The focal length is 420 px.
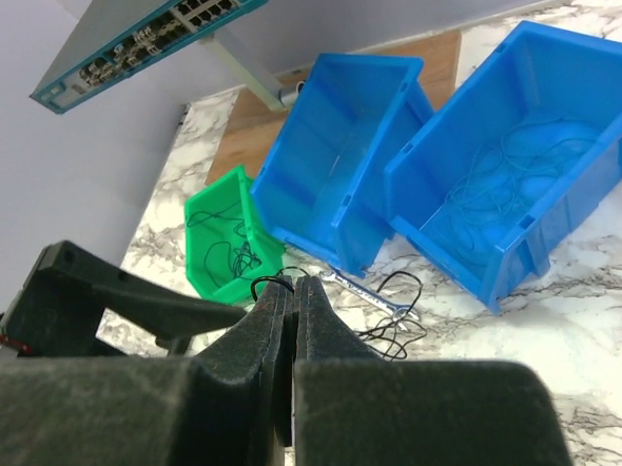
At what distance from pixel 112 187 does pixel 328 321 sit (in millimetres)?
895

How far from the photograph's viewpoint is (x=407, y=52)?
629 mm

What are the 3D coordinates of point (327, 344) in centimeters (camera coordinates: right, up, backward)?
(0.3, -2.2, -8.3)

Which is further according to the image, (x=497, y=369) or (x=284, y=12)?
(x=284, y=12)

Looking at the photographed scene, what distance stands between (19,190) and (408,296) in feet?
2.321

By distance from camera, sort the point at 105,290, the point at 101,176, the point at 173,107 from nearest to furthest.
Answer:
the point at 105,290
the point at 101,176
the point at 173,107

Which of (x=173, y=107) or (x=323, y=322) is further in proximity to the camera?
(x=173, y=107)

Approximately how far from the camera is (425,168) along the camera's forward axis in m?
0.437

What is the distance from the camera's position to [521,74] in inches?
17.03

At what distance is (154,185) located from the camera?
3.127ft

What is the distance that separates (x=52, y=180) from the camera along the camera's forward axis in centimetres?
78.5

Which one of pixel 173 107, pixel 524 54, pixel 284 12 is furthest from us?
pixel 173 107

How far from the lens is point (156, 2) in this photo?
0.377 m

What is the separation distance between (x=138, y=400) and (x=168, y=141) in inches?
40.55

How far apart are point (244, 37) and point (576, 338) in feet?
2.265

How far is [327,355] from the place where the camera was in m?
0.076

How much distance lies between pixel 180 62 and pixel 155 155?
0.217 m

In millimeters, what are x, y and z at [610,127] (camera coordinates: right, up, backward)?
(233, 82, -315)

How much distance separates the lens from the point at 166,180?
87.3cm

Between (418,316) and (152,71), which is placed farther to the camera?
(152,71)

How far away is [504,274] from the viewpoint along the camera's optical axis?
0.358 meters

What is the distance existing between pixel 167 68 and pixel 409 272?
0.727 metres

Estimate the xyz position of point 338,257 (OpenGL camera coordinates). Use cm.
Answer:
(3.1, -2.7, -45.8)
